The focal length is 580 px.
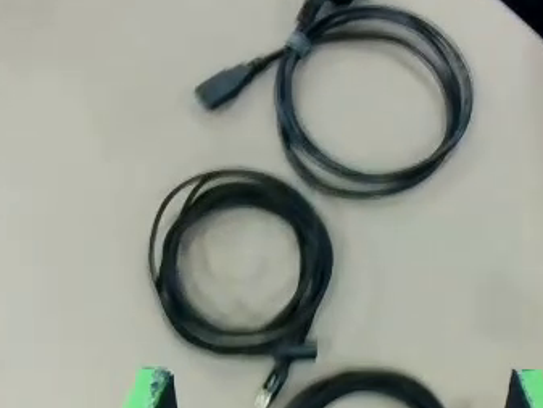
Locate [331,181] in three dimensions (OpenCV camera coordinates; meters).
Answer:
(0.046, -0.018, 0.453)

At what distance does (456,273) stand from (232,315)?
0.578ft

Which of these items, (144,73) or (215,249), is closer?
(215,249)

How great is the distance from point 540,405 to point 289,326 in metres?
0.317

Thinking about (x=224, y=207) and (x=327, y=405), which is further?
(x=224, y=207)

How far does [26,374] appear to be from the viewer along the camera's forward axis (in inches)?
17.57

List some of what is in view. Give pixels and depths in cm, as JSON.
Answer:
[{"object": "thick coil", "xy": [168, 268], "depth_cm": 43.7}]

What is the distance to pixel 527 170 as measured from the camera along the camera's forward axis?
0.441 meters

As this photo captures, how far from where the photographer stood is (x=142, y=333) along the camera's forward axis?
44.4cm

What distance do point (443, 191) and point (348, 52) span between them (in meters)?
0.139

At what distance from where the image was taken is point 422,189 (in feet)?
1.460

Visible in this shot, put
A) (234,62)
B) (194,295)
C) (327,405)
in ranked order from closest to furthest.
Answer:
(327,405), (194,295), (234,62)

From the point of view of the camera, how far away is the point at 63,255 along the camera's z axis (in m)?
0.461

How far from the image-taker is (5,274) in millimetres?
463

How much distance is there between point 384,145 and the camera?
17.87 inches

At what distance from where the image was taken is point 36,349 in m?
0.449

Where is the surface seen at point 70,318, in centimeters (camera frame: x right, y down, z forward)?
(-16.6, 9.0, 45.1)

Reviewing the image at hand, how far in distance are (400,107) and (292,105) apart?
87 mm
